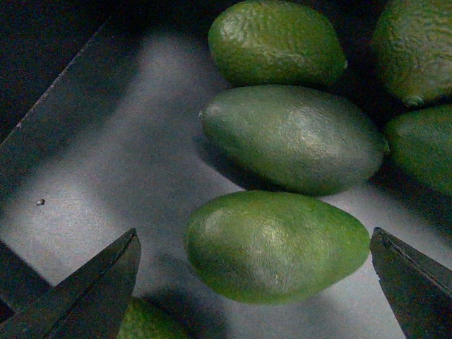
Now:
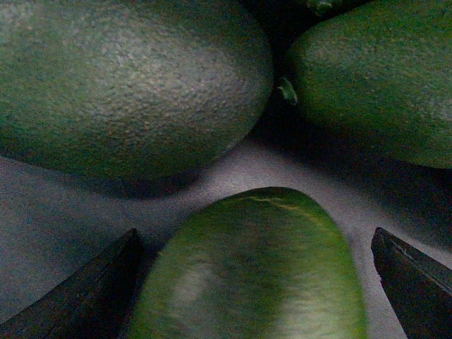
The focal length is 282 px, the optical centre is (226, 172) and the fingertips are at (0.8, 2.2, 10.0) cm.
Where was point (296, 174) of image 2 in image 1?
[378, 198]
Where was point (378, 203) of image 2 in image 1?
[433, 223]
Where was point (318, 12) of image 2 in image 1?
[409, 106]
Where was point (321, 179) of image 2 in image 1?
[393, 201]
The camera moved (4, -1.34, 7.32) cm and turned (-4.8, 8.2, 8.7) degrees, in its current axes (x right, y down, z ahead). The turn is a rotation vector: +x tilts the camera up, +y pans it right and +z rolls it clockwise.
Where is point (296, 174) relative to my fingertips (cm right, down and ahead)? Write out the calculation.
Match in image 1: (378, 198)
Lens distortion: small
With the camera's turn undone = (378, 198) rotated by (4.8, -8.2, -8.7) degrees = (330, 155)
Shift in x = 330 − 296 = 34 px
Pixels from centre = 330 − 226 = 104 px
Depth = (focal length × move right − pixels from centre × move ahead) ÷ shift = (282 × 4 − 104 × 7.32) ÷ 34 = (1128 − 761.28) ÷ 34 = 366.72 ÷ 34 = 10.8 cm
Right of the camera = (x − centre x) × depth ÷ focal length = (296 − 226) × 10.8 ÷ 282 = 2.7 cm
Down from the camera = (y − centre y) × depth ÷ focal length = (174 − 172) × 10.8 ÷ 282 = 0.1 cm
Offset = (right, down, depth) − fingertips = (2.7, 0.1, 10.8) − (0.8, 2.2, 10.0) = (1.9, -2.1, 0.8) cm
Is that point where the fingertips would close? no
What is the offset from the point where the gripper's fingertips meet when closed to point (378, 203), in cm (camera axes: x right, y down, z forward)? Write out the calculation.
Match in image 1: (433, 223)
Lens distortion: small
With the camera's turn undone = (433, 223) rotated by (4.8, -8.2, -8.7) degrees = (378, 170)
Shift in y = 170 − 203 = -33 px
Pixels from centre = 170 − 172 = -2 px
Depth = (focal length × move down − pixels from centre × move ahead) ÷ shift = (282 × (-1.34) − (-2) × 7.32) ÷ (-33) = (-377.88 − (-14.64)) ÷ (-33) = -363.24 ÷ (-33) = 11.0 cm
Right of the camera = (x − centre x) × depth ÷ focal length = (378 − 226) × 11.0 ÷ 282 = 5.9 cm
Down from the camera = (y − centre y) × depth ÷ focal length = (203 − 172) × 11.0 ÷ 282 = 1.2 cm
Offset = (right, down, depth) − fingertips = (5.9, 1.2, 11.0) − (0.8, 2.2, 10.0) = (5.1, -1.0, 1.0) cm
Is that point where the fingertips would close? no
